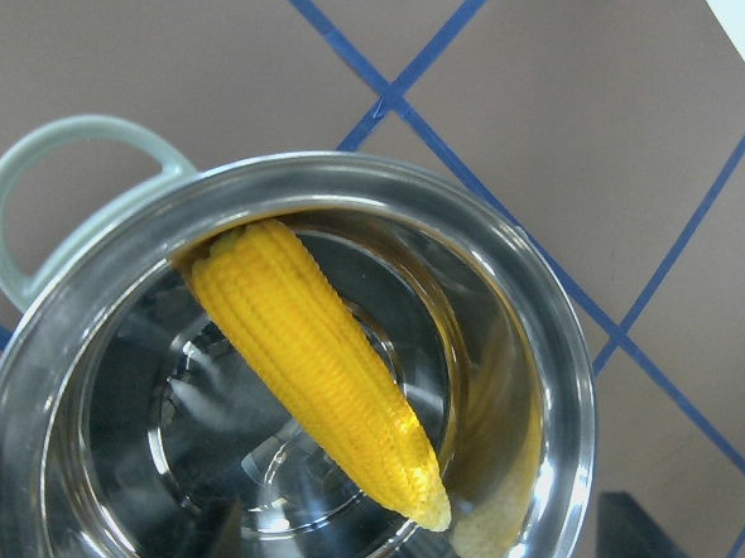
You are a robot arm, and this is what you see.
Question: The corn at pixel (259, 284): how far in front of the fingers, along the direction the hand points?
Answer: 8.8 centimetres

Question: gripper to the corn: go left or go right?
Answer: left

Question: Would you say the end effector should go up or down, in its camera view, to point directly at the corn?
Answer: up

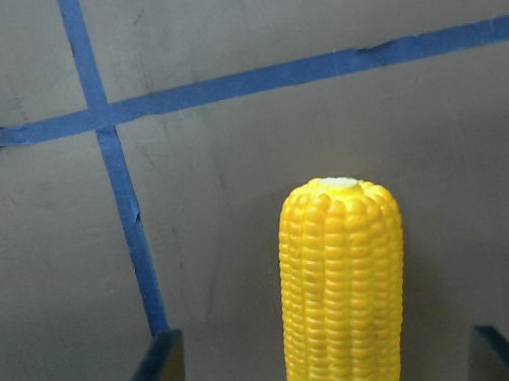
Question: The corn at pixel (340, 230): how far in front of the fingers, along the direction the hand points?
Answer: 1.0 centimetres

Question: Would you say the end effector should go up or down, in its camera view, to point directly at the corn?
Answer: up

